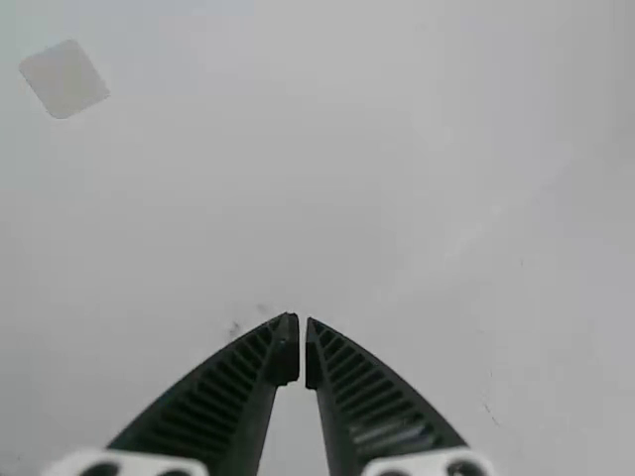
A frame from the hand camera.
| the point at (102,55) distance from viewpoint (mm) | 349 |
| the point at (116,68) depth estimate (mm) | 353 |
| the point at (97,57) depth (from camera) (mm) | 348 |
